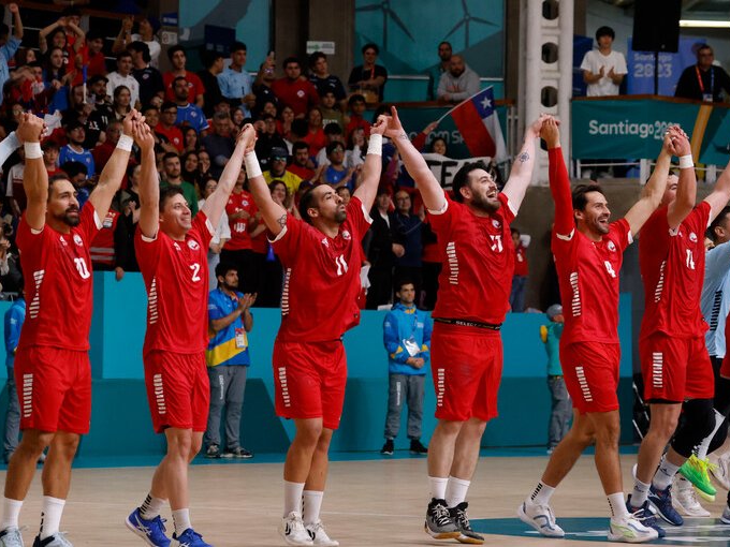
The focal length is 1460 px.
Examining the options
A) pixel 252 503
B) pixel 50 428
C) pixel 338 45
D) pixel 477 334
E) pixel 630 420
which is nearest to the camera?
pixel 50 428

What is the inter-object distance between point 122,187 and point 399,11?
11.3 metres

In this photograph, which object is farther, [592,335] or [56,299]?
[592,335]

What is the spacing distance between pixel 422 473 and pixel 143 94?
7.81 meters

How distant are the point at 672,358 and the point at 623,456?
8.06 metres

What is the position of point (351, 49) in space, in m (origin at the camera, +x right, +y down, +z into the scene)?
(-0.25, -4.23, 27.64)

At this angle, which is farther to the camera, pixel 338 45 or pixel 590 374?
pixel 338 45

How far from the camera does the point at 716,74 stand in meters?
22.8

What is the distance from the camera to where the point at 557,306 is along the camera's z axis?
19.5 m

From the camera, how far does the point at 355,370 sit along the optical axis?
62.5 ft

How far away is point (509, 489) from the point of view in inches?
537

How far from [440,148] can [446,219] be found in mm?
11958

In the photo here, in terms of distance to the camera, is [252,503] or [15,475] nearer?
[15,475]

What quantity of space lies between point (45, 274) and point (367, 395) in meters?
10.7

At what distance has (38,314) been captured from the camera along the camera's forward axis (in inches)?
328

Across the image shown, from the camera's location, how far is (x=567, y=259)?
1010cm

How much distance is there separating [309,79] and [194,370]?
14611 mm

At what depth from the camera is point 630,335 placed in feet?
67.8

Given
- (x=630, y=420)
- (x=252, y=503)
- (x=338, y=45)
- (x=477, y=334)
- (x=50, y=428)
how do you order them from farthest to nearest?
1. (x=338, y=45)
2. (x=630, y=420)
3. (x=252, y=503)
4. (x=477, y=334)
5. (x=50, y=428)

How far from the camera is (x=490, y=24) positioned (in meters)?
28.1

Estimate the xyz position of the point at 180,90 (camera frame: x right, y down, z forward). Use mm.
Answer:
(-2595, -2580, 20574)

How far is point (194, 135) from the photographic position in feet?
64.5

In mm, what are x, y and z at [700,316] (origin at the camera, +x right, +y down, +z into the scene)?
(2439, 316, 10695)
